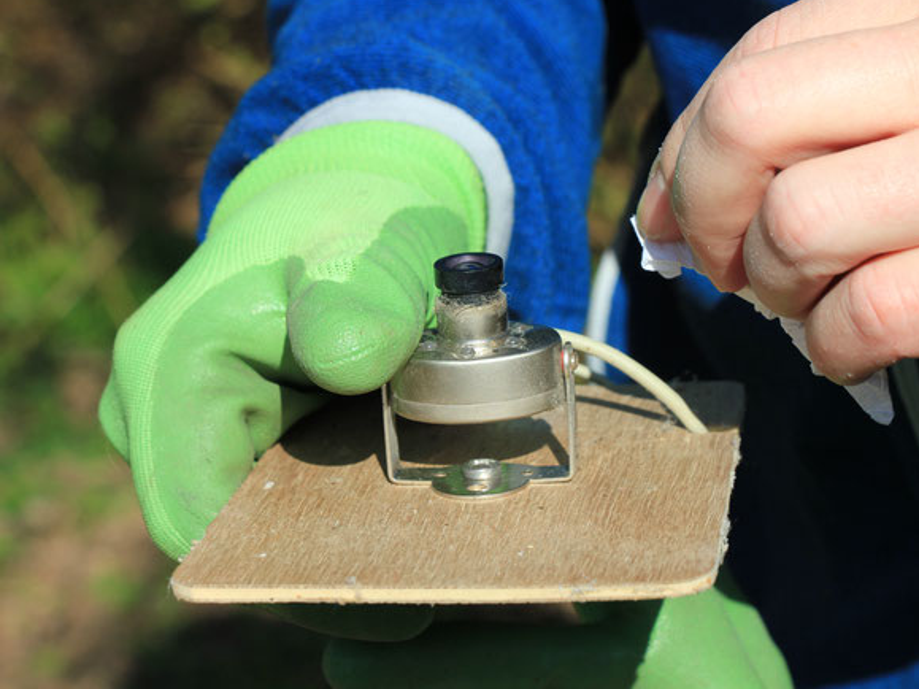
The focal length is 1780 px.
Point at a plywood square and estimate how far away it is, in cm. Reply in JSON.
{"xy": [491, 540], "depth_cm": 34.2}
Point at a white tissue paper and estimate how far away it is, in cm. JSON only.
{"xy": [794, 329], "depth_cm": 34.6}
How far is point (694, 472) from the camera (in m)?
0.367
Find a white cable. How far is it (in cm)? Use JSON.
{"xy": [637, 377], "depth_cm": 39.4}
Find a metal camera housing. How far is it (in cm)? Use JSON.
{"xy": [478, 380], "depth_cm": 35.7}
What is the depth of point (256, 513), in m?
0.357
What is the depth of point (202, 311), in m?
0.371
